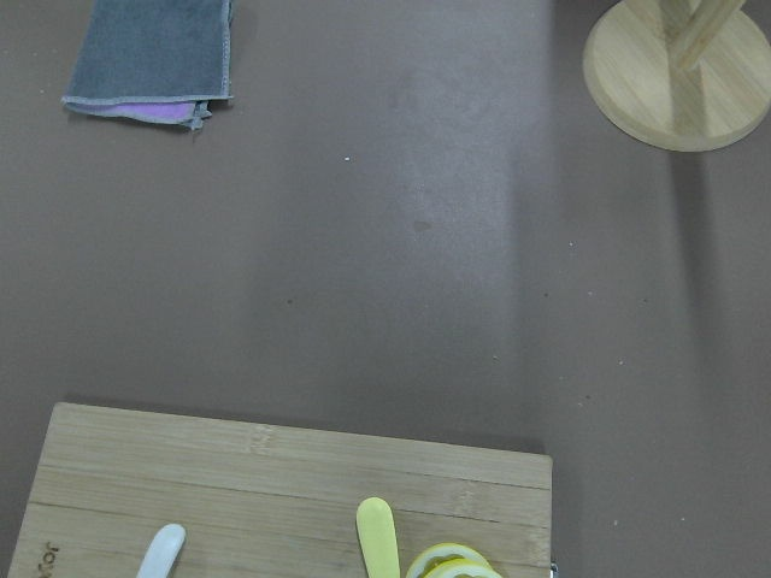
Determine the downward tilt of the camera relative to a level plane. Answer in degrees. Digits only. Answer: 73
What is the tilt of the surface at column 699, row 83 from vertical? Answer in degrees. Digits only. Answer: 88
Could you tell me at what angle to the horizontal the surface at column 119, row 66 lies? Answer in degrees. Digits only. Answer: 2
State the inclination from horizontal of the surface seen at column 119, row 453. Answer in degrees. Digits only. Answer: 0
